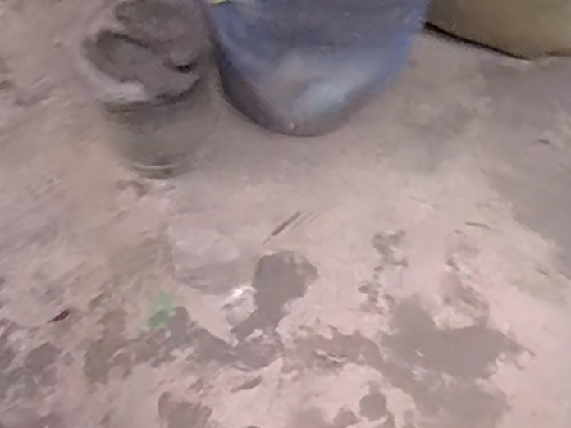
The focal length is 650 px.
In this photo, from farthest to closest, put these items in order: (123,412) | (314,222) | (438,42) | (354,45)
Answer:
(438,42) > (314,222) > (123,412) > (354,45)

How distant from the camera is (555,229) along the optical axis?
1.587m

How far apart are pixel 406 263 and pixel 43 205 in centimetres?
85.7

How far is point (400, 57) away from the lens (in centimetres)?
137.0

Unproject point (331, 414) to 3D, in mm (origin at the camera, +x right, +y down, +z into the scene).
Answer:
(93, 410, 1372)

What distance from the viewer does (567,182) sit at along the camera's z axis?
1.630 m

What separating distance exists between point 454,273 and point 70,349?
874mm

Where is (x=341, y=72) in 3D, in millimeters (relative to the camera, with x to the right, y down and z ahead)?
(111, -287, 1290)

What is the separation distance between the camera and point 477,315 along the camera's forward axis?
148.3cm

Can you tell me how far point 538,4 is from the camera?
159.3 cm

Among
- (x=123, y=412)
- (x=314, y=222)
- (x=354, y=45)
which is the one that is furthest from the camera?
(x=314, y=222)

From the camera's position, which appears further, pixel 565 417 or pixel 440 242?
pixel 440 242

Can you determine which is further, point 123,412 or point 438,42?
point 438,42

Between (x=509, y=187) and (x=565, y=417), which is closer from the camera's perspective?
(x=565, y=417)

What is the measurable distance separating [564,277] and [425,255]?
31.7cm

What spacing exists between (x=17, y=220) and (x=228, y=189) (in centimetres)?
49.0

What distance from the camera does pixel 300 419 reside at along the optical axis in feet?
4.478

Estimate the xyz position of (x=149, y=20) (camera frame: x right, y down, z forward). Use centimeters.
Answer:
(-27.6, -39.4, 126.9)

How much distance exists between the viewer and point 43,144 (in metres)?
1.513

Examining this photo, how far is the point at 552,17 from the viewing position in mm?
1634

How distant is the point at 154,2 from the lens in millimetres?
1263

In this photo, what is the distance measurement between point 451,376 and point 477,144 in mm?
587

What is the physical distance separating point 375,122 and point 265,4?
55.2 centimetres
